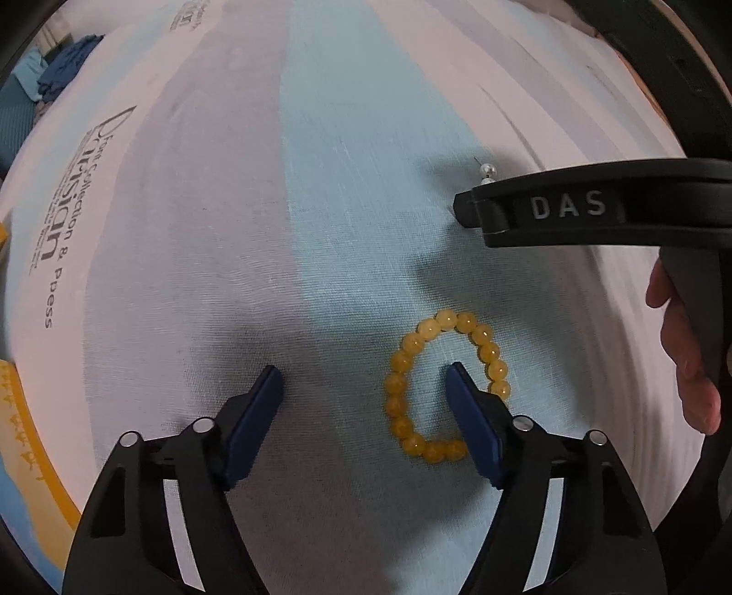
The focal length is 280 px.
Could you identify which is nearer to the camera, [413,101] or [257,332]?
[257,332]

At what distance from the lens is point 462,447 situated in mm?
108

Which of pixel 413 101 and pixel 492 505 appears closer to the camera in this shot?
pixel 492 505

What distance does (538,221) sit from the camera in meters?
0.068

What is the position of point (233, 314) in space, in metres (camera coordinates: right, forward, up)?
(-0.060, 0.120, -0.006)

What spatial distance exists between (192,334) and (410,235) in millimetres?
118

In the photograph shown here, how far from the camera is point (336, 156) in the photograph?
0.508ft

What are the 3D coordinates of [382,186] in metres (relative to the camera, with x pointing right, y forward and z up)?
(0.011, 0.149, 0.064)

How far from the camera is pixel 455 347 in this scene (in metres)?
0.124

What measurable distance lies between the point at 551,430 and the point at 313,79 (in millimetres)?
309

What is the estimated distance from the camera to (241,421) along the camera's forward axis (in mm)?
75

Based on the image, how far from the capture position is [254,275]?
12.7cm

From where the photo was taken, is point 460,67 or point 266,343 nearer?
point 266,343

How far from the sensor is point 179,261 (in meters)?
0.126

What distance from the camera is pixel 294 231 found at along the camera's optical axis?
0.136 metres

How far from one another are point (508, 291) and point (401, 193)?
80 millimetres

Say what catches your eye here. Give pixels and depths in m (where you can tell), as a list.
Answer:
- yellow bead bracelet [397, 403]
- earring [486, 172]: 0.158 m
- striped cloth [320, 183]: 0.147 m

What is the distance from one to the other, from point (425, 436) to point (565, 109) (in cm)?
41.7
